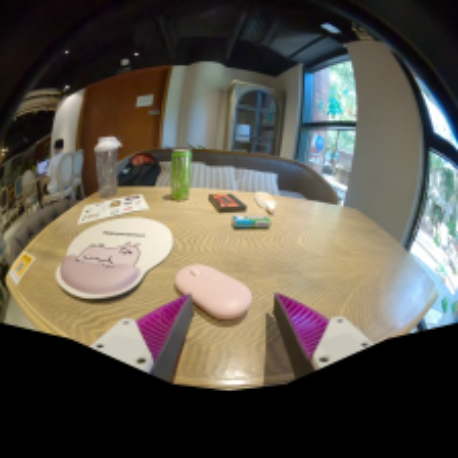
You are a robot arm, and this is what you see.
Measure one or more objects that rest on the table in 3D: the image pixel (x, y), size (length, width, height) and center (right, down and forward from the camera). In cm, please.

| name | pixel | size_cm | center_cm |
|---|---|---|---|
| pink computer mouse | [213, 291] | [9.5, 5.3, 2.4] | [-2.1, 7.7, 20.8] |

